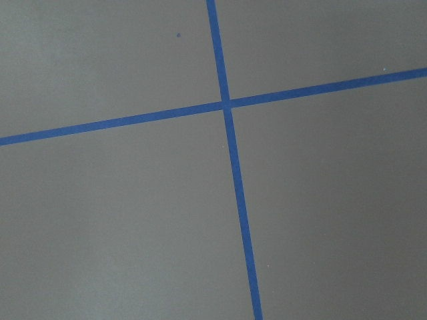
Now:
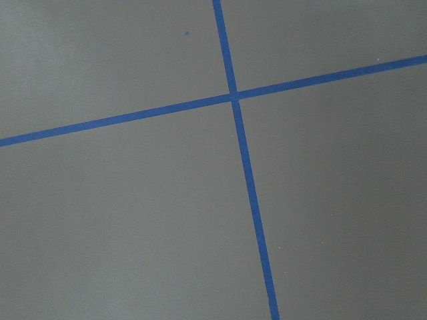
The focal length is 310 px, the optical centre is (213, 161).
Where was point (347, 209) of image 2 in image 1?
[342, 228]
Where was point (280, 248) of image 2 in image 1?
[269, 266]
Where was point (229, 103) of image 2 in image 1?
[221, 111]
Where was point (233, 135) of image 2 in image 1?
[224, 146]
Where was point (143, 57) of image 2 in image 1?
[131, 59]
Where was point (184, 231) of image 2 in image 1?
[170, 243]
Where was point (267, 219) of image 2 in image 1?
[256, 235]
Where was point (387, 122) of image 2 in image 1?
[390, 138]
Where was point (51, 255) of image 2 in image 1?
[35, 260]
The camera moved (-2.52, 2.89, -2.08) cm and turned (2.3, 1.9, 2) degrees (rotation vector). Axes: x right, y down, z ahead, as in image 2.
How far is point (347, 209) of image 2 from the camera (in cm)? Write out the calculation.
In image 1: (342, 228)
Lens distortion: small
With the camera's turn undone = (342, 228) rotated by (-2.3, -1.9, -2) degrees = (334, 236)
Parallax in y = 236 - 209 = 27 px
Pixels from centre = 236 - 161 = 75 px
Depth = (focal length · move down - pixels from centre · move ahead) / parallax = (310 · 2.89 - 75 · (-2.08)) / 27 = (895.9 - (-156)) / 27 = 1051.9 / 27 = 39.0 cm
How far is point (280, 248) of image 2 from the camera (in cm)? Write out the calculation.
In image 1: (269, 266)
Lens distortion: small
With the camera's turn undone = (269, 266) rotated by (-2.3, -1.9, -2) degrees = (263, 278)
Parallax in y = 278 - 248 = 30 px
Pixels from centre = 278 - 161 = 117 px
Depth = (focal length · move down - pixels from centre · move ahead) / parallax = (310 · 2.89 - 117 · (-2.08)) / 30 = (895.9 - (-243.36)) / 30 = 1139.26 / 30 = 38.0 cm
